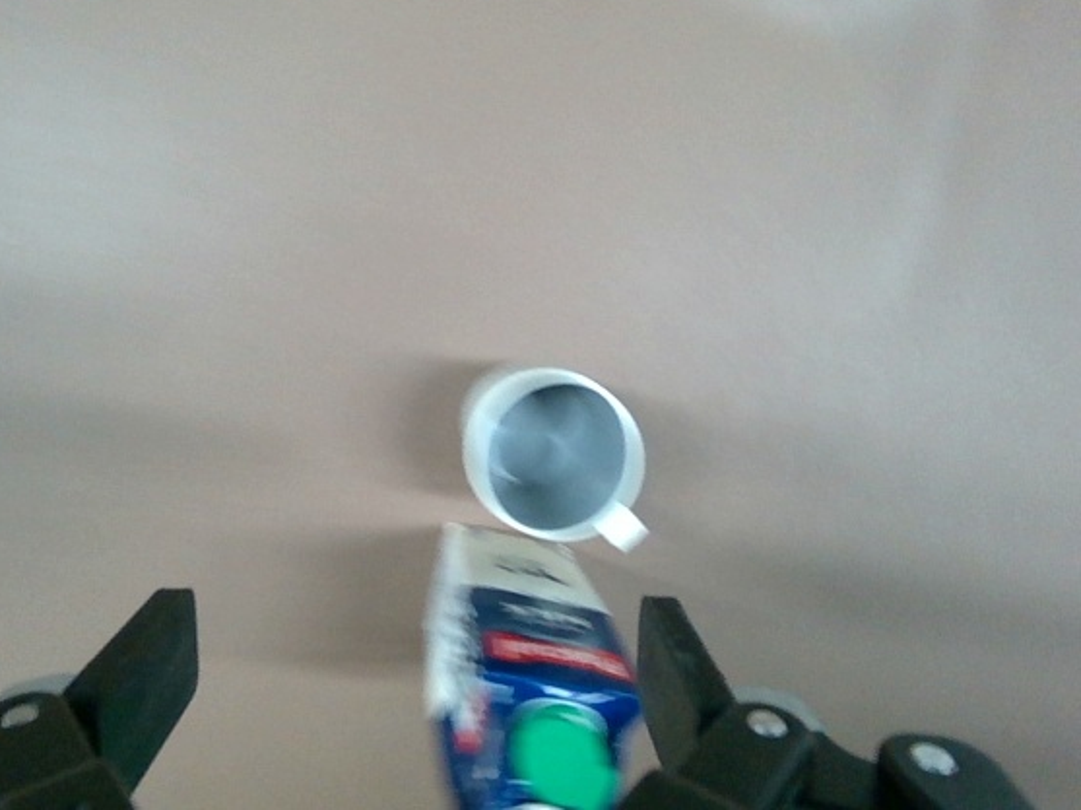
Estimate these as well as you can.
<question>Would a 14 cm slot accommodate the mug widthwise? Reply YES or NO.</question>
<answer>YES.</answer>
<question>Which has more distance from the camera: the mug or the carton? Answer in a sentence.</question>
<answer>The mug is further.</answer>
